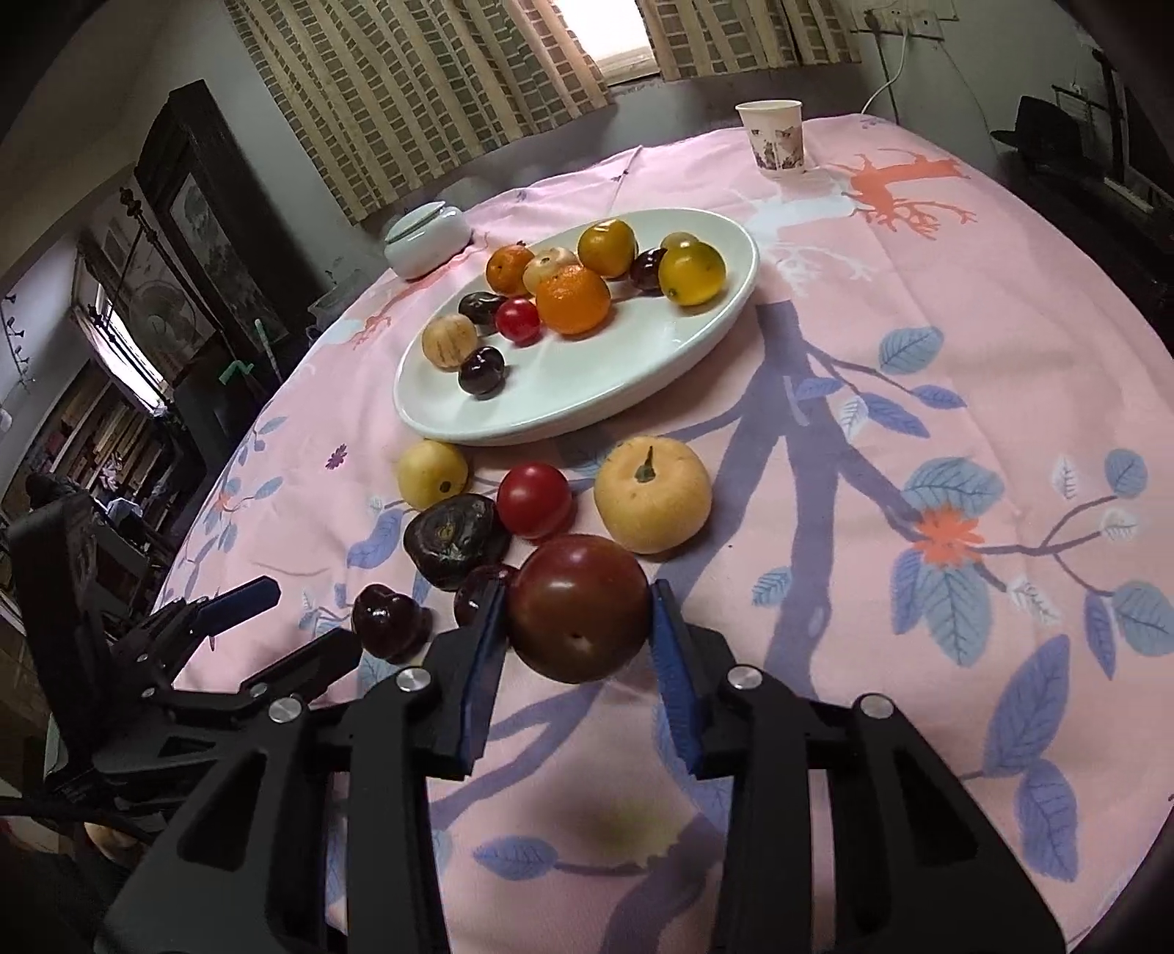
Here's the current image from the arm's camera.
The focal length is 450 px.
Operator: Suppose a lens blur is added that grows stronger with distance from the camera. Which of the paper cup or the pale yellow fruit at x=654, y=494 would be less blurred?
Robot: The pale yellow fruit
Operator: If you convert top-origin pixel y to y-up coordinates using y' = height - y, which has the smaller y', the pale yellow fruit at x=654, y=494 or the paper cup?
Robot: The pale yellow fruit
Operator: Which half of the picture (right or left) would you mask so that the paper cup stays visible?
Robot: Left
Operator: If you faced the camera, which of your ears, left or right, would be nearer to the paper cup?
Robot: Left
